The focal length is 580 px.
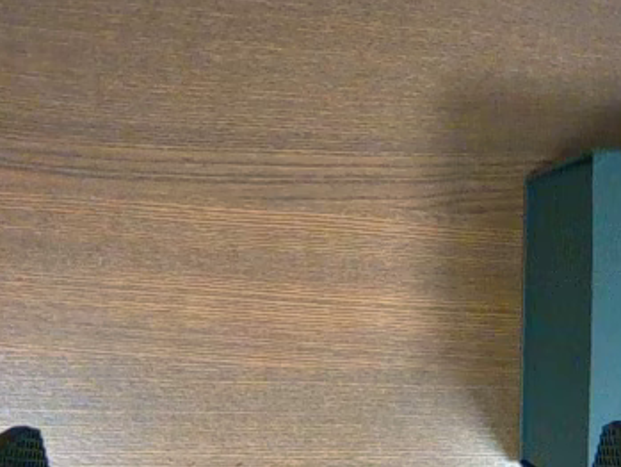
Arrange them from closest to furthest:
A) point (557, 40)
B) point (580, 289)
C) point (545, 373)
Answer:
point (580, 289)
point (545, 373)
point (557, 40)

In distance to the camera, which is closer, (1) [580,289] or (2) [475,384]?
(1) [580,289]

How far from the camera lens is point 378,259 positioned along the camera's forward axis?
1.185ft

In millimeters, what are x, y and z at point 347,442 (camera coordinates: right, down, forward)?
(23, 129, 353)

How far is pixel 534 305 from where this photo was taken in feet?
1.140

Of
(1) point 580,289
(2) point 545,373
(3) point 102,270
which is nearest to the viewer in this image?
(1) point 580,289

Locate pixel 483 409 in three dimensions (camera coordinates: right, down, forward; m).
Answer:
(0.109, 0.110, 0.357)

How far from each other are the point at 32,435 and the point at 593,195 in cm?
27.4

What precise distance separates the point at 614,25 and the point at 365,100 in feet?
0.585

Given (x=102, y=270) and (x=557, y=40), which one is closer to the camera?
(x=102, y=270)

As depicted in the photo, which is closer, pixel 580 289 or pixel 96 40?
pixel 580 289

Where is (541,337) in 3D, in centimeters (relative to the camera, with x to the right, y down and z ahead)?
(13.6, 6.1, 33.4)

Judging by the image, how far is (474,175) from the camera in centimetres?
36.9

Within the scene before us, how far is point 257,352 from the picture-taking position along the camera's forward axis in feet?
1.163

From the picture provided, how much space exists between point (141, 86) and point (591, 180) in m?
0.267

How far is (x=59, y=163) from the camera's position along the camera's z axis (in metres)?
0.359

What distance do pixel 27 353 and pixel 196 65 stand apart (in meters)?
0.204

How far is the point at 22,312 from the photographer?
351mm

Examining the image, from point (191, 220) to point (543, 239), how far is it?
0.698ft

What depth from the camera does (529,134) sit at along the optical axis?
37.3 cm

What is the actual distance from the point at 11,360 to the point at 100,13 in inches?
8.69

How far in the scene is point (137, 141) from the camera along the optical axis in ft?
1.187

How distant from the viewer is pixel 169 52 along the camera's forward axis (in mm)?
368
